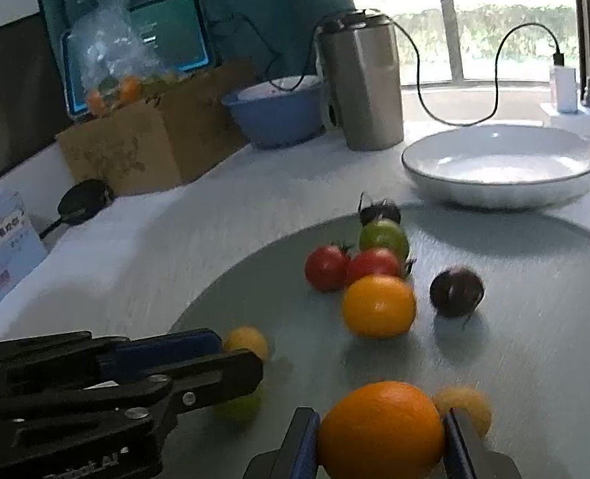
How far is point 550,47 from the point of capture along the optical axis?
1530 millimetres

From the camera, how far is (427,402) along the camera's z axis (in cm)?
10.1

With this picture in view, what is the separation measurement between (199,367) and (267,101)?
0.43 metres

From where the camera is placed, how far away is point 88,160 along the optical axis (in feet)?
1.97

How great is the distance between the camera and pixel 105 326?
303mm

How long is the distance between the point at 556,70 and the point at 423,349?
1.348ft

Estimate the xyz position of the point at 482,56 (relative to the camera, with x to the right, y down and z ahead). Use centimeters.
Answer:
(83.5, -91.8, 171.1)

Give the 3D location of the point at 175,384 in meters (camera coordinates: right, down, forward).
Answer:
(-0.043, 0.048, 0.134)

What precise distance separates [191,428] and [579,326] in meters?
0.20

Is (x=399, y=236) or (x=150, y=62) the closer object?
(x=399, y=236)

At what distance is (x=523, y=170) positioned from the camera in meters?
0.33

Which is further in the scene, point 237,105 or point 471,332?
point 237,105

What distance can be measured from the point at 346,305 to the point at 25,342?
0.16 meters

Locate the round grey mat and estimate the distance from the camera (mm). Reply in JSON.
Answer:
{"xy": [587, 380], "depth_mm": 138}

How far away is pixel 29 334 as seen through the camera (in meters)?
0.34

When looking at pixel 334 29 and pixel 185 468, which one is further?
pixel 334 29

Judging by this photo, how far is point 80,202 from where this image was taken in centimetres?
56.2

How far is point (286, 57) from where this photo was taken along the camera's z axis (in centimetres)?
65.6
